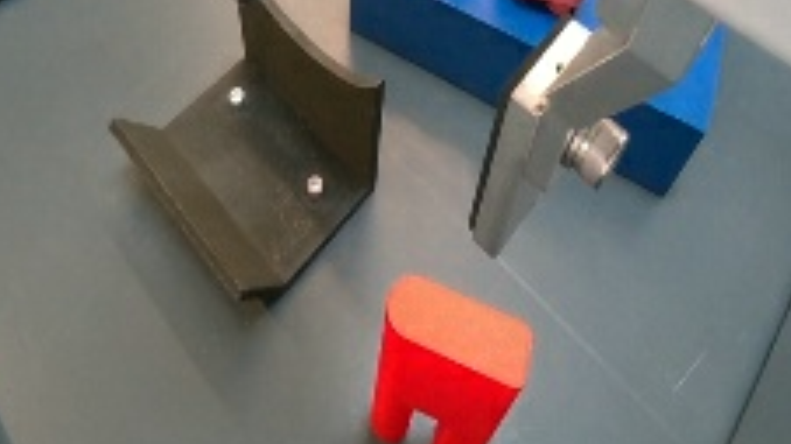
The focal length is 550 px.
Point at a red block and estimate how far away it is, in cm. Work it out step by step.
Position in the image: (449, 358)
Opposite edges: (383, 352), (508, 407)
Span in pixels = √((508 − 383)² + (407 − 352)²) = 137 px
Actual span ≈ 4.8 cm
Distance from the camera = focal length × actual span ÷ span in pixels = 550 × 4.8 ÷ 137 = 19.3 cm
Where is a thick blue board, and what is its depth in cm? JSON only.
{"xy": [467, 29], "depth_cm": 34.9}
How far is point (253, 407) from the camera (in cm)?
28.4
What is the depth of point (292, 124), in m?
0.357
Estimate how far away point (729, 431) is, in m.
0.281
